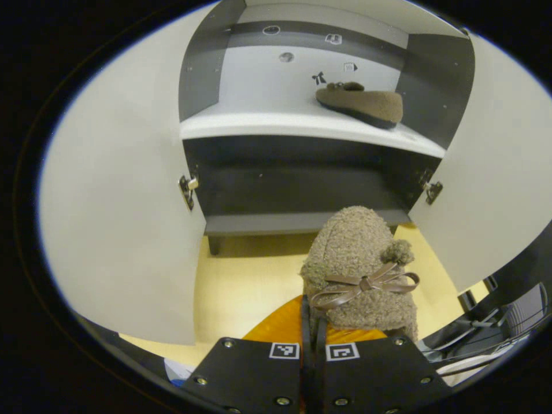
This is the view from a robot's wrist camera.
Q1. Estimate, in the real 3D scene, the distance from the spot at pixel <443, 104> to the spot at pixel <385, 82>. I need it in mm.
A1. 185 mm

Q2. Guess how far the spot at pixel <443, 104> is from the lens. I need it in mm.
A2. 253 mm

Q3. The spot at pixel <421, 93> — depth in mm?
A3. 276 mm

